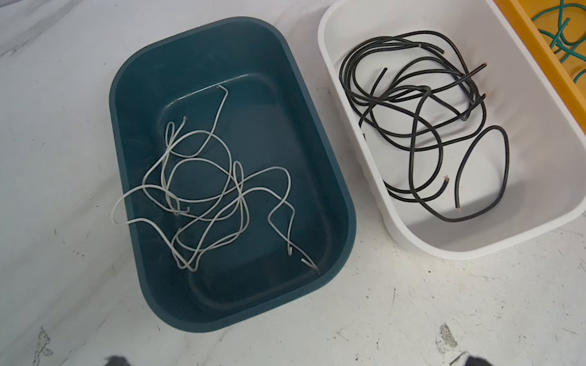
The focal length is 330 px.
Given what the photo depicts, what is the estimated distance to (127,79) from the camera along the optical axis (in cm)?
30.5

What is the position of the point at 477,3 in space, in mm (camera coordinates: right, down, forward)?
(172, -156, 305)

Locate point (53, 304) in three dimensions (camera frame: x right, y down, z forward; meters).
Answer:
(-0.218, 0.104, 0.302)

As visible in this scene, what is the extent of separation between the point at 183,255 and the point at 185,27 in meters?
0.26

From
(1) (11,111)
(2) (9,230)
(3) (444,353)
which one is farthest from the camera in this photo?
(1) (11,111)

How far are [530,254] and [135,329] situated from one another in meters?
0.35

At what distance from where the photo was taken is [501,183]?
0.30 metres

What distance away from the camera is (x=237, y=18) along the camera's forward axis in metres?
0.31

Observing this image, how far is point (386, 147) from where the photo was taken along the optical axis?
12.75 inches

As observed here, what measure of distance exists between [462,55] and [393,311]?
9.98 inches

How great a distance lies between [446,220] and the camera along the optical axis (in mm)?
276

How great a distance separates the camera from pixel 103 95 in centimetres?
37.5

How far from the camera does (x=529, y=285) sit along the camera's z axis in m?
0.27

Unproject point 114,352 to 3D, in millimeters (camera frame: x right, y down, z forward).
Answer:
(-154, 137, 284)

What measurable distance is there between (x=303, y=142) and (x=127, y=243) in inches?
7.50

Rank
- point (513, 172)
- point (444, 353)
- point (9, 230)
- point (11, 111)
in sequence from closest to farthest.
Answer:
point (444, 353)
point (513, 172)
point (9, 230)
point (11, 111)

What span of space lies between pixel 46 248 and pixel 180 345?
0.16 m

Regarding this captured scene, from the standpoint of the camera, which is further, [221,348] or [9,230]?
[9,230]

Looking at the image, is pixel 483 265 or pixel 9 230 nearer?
pixel 483 265

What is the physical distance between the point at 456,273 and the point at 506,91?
16.3cm

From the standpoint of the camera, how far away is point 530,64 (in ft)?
0.89

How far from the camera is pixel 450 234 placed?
0.29 m

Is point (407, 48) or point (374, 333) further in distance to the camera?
point (407, 48)
